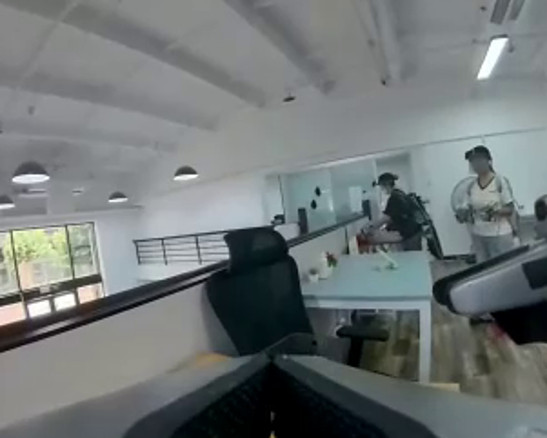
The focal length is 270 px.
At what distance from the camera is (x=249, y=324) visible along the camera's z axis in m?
1.05

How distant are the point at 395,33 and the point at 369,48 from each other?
1.381ft

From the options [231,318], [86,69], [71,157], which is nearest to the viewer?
[231,318]

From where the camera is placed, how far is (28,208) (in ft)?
16.83

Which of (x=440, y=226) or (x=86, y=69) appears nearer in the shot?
(x=86, y=69)

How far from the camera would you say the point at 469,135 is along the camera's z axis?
438.9 cm

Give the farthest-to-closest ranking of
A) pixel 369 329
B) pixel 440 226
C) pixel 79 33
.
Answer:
pixel 440 226 → pixel 79 33 → pixel 369 329

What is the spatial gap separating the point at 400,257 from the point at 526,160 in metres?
4.34

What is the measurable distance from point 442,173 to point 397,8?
3115 millimetres

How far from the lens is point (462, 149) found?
4.49 meters

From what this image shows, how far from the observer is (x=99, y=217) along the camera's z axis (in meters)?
6.25

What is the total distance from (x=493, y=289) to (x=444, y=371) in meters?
2.11

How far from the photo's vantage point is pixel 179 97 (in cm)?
497.5

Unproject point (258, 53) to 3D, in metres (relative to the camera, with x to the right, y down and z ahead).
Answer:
(-0.232, -2.642, 3.998)

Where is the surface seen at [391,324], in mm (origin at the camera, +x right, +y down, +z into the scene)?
(1197, 1065, 2530)

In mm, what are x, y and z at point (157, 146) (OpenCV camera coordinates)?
(-2917, -1841, 6485)

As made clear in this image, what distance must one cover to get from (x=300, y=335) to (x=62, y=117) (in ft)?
18.50

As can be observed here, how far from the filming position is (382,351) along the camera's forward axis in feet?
6.74

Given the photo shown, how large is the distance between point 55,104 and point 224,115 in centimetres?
360.0

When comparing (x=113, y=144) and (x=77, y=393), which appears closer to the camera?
(x=77, y=393)

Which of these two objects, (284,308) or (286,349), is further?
(284,308)

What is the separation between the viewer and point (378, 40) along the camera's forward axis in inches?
129.45

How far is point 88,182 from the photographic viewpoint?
19.821ft
